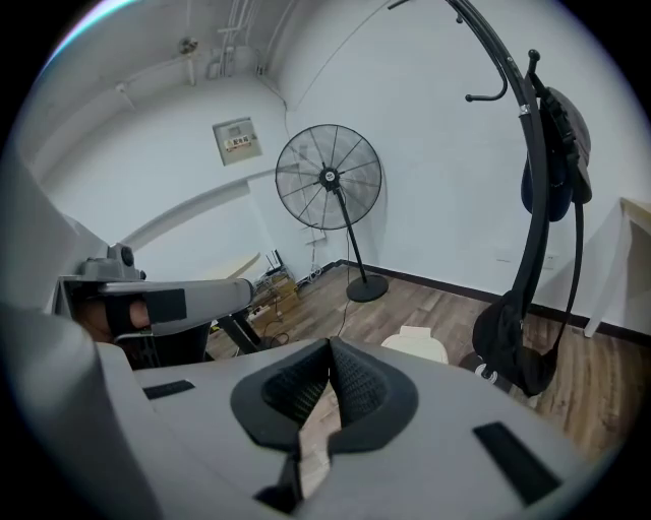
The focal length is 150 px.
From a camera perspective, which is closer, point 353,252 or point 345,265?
point 353,252

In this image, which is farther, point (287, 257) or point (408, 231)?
point (287, 257)

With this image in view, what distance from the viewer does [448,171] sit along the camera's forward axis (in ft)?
2.400

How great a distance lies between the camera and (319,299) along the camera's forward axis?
5.559 feet

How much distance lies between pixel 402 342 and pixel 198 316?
559mm

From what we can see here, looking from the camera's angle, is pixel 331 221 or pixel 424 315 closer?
pixel 424 315

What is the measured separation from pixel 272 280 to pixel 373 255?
1.209 meters

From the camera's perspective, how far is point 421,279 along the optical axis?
124.7cm

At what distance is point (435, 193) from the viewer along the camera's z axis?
2.843 ft

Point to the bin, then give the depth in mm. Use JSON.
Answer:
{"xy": [415, 345], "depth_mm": 427}

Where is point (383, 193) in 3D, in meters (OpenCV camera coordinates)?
(0.481, -0.563, 1.209)

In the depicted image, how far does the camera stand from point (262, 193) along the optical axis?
1.771m

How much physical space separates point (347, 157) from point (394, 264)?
1061 millimetres

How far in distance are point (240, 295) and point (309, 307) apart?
1.588m

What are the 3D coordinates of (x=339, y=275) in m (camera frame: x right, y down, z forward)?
(0.161, 0.215, 2.057)

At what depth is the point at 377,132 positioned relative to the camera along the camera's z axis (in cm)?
96.1

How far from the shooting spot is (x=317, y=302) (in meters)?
1.650

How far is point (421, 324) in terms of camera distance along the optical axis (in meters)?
0.915
